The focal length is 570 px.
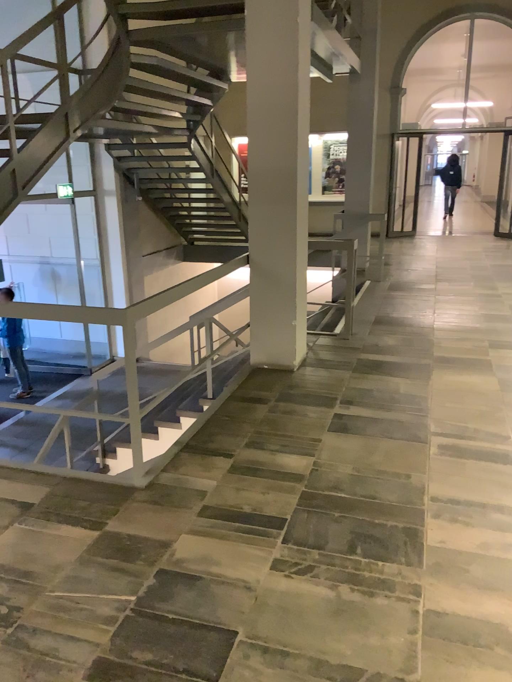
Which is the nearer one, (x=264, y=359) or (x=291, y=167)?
(x=291, y=167)

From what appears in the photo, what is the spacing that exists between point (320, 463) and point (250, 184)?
6.86ft

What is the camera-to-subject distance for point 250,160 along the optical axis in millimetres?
4016

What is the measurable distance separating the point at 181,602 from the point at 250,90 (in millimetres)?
3231

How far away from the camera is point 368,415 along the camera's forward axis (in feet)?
11.7

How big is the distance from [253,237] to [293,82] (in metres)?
1.10

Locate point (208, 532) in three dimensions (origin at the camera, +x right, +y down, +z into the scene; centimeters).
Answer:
(-20, 86, 244)

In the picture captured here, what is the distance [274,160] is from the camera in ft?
13.2

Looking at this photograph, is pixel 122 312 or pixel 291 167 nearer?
pixel 122 312

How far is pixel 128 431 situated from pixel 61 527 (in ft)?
2.08

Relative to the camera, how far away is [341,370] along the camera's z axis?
4.34 metres

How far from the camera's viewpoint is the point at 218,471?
2.95 meters

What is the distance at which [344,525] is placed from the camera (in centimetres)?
248

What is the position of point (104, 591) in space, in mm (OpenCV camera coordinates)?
(-560, 958, 2104)

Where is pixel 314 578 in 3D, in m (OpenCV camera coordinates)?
(0.23, 0.93, 2.15)

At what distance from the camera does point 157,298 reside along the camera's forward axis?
9.63ft

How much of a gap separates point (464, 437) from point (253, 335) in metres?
1.76

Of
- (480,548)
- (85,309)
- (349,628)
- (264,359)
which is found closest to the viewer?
(349,628)

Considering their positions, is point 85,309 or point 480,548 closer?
point 480,548

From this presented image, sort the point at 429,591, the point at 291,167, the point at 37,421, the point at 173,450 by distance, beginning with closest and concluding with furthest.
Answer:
the point at 429,591 < the point at 173,450 < the point at 37,421 < the point at 291,167

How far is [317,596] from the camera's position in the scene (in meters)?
2.05

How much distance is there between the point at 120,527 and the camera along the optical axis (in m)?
2.48

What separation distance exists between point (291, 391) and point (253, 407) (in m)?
0.37
